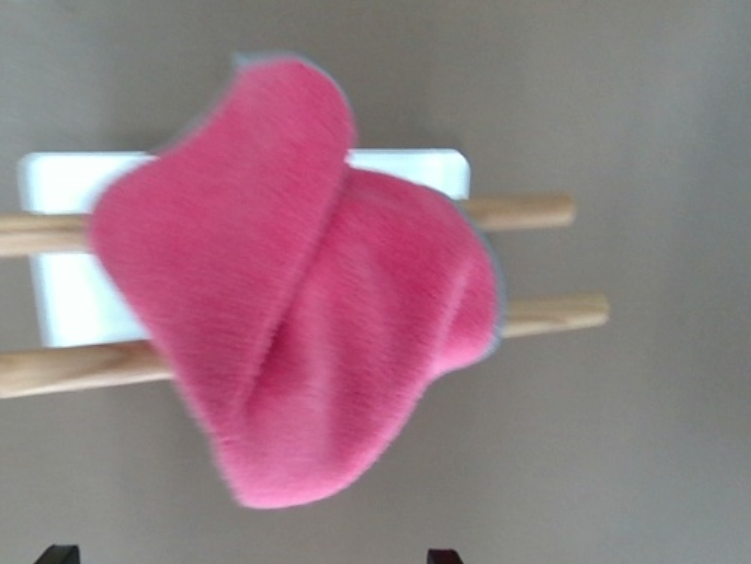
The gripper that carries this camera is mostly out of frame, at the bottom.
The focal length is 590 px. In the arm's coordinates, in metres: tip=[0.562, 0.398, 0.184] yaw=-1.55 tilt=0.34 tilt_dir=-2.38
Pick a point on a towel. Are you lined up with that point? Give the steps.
Towel: pixel (307, 286)
Spot straight below the gripper: (199, 346)
Gap right in the picture ≈ 0.022 m
Gap up in the picture ≈ 0.072 m
Picture right, in the arm's axes = (cos(yaw), sin(yaw)) = (cos(-1.55), sin(-1.55)) = (0.021, -1.000)
Picture up, in the arm's axes = (-sin(yaw), cos(yaw)) = (1.000, 0.021)
Move = gap right × picture right + gap up × picture up = 0.022 × (0.021, -1.000) + 0.072 × (1.000, 0.021) = (0.072, -0.020) m
New position = tip + move = (0.562, 0.398) + (0.072, -0.020) = (0.634, 0.378) m
Distance to move = √(0.072² + (-0.020)²) = 0.075 m
Lined up (within 0.02 m)? 0.075 ≥ 0.02, so no
